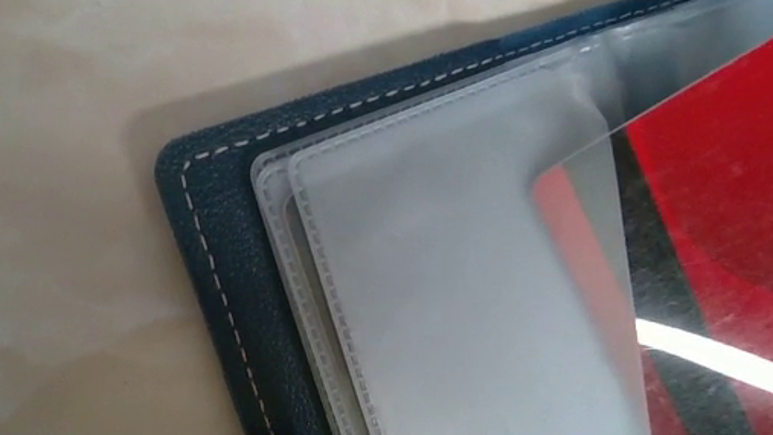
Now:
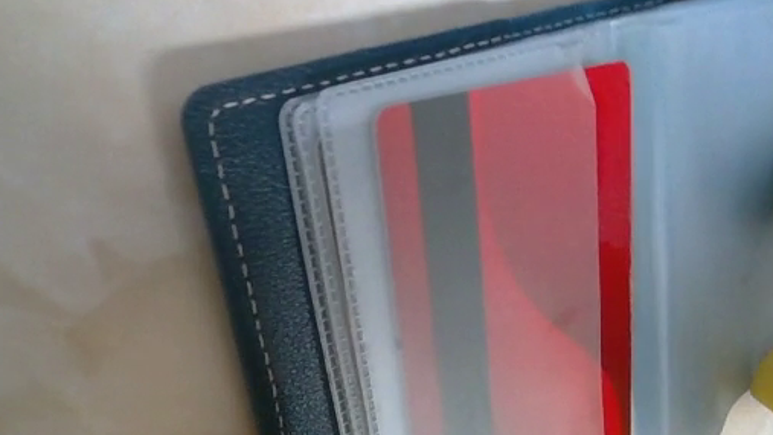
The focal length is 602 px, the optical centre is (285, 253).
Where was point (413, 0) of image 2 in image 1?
[332, 56]
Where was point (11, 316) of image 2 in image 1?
out of view
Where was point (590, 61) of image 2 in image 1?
[548, 94]
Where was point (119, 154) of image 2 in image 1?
[16, 260]
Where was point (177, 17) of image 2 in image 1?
[63, 112]
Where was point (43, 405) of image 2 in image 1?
out of view
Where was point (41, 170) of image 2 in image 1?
out of view
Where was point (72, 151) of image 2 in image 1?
out of view
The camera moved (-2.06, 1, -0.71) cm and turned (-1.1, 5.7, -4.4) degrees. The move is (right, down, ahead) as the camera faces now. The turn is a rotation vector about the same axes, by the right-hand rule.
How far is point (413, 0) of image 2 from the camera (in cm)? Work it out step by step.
Match in image 1: (332, 56)
Lens distortion: small
Without the rotation = (332, 56) rotated by (1.1, -5.7, 4.4) degrees = (288, 46)
Parallax in x = 288 − 413 = -125 px
Pixels from centre = 288 − 285 = 3 px
Depth = (focal length × move right − pixels from centre × move ahead) ÷ parallax = (602 × (-2.06) − 3 × (-0.71)) ÷ (-125) = (-1240.12 − (-2.13)) ÷ (-125) = -1237.99 ÷ (-125) = 9.9 cm
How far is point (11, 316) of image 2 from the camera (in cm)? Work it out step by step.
Match in image 1: out of view, so can't triangulate
Estimated depth ≈ 8.1 cm
